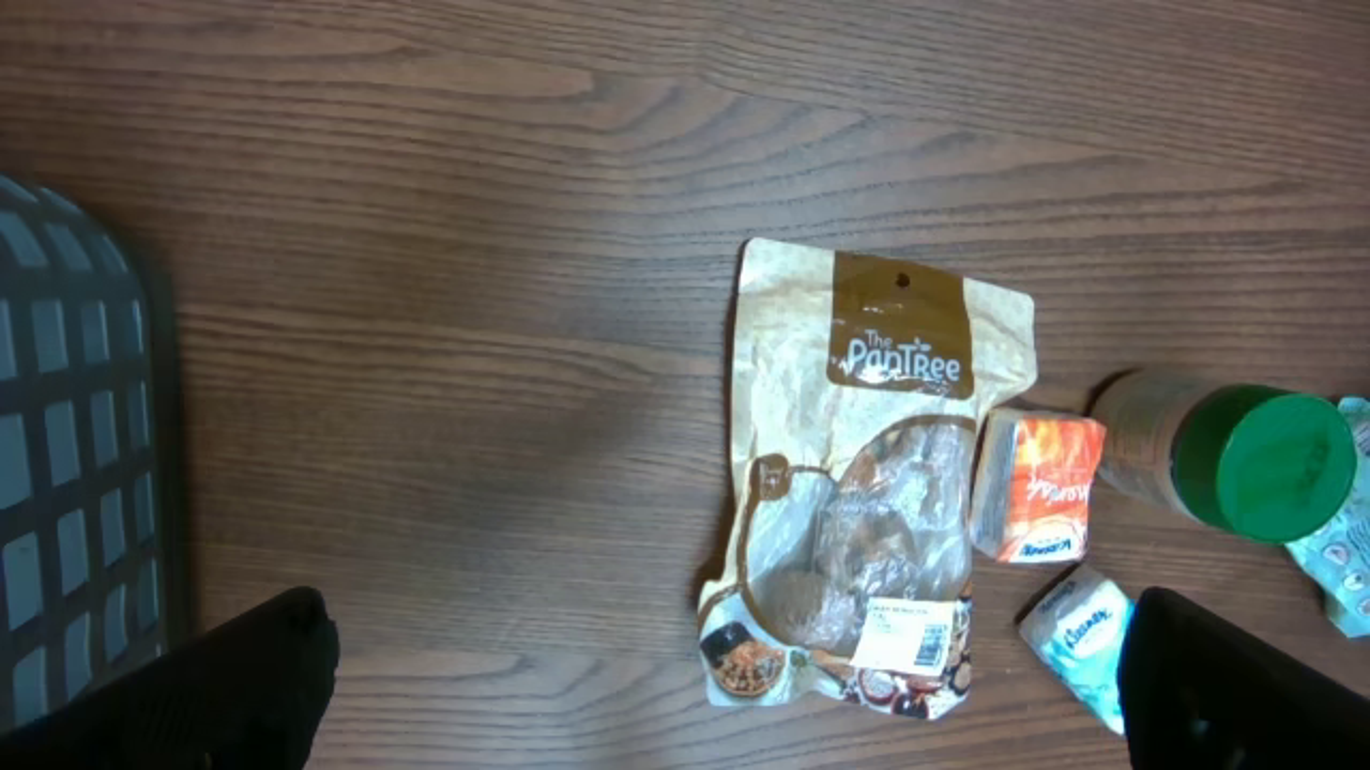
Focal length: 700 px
Q1. Hey, could you tell me where the jar sits relative to the gripper camera? Give me x, y, z in cm, with the axes defined as x right, y down, z forward.
A1. (22.7, 2.7, 28.6)

